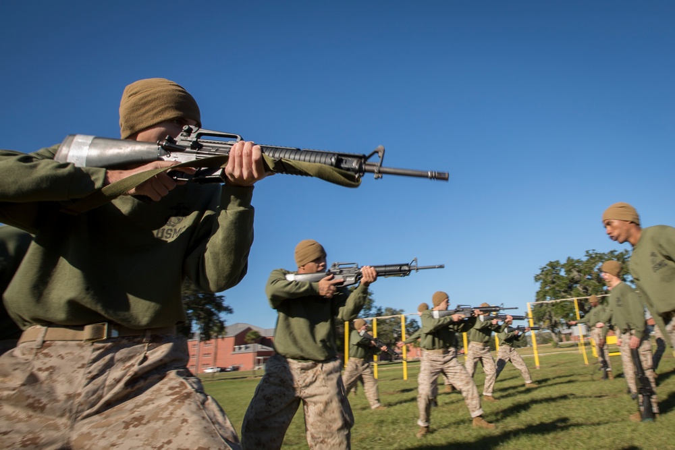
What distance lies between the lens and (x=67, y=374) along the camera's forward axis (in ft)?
6.24

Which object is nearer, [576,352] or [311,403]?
[311,403]

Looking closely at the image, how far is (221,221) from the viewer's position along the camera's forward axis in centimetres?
215

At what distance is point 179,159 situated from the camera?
2324 millimetres

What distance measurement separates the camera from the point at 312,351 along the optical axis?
15.6 feet

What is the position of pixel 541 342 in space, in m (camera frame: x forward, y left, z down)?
(76.25, -32.69, 18.80)

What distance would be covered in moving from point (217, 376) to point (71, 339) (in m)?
54.3

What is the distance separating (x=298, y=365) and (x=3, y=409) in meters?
3.14

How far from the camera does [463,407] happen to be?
10906mm

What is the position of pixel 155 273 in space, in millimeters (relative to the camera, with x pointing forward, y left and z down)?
(2195, 838, 224)

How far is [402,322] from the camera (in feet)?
62.8

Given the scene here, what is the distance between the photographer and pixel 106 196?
2.04 meters

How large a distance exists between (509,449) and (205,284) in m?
5.70

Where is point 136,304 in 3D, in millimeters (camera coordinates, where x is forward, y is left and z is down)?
(2111, 890, 353)

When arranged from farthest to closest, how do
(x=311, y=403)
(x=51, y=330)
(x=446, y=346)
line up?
1. (x=446, y=346)
2. (x=311, y=403)
3. (x=51, y=330)

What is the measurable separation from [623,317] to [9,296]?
10.3 meters

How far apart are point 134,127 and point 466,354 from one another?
610 inches

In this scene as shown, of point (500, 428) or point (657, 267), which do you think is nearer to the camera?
point (657, 267)

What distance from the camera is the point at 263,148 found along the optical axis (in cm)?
227

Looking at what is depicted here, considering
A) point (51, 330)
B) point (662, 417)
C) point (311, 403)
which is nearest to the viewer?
point (51, 330)

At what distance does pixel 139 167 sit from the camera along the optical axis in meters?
2.31

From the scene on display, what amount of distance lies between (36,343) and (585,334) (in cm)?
2421

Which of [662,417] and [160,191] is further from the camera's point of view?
[662,417]
